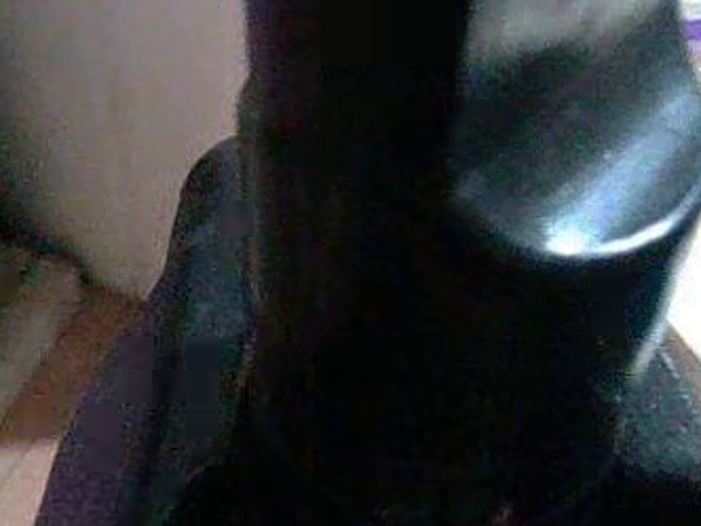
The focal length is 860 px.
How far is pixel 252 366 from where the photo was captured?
0.200 feet

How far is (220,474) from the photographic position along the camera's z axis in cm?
5.9

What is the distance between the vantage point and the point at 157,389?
6.1cm

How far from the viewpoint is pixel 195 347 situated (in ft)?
0.207

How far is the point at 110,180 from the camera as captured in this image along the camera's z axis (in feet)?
2.664

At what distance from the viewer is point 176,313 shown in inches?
2.58

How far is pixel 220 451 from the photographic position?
0.193 feet

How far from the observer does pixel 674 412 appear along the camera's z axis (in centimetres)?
6.3

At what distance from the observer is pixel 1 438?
85.7 cm
